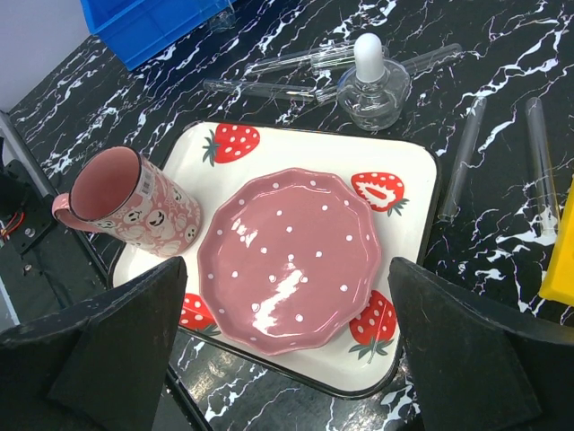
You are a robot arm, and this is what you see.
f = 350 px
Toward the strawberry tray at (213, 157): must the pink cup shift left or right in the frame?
right
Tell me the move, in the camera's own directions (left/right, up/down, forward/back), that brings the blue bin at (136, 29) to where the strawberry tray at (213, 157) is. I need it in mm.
147 mm right / 226 mm down / 94 mm back
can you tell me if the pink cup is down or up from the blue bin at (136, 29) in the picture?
down
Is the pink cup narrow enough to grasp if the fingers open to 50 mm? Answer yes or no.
no
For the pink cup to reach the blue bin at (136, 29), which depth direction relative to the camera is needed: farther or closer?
farther
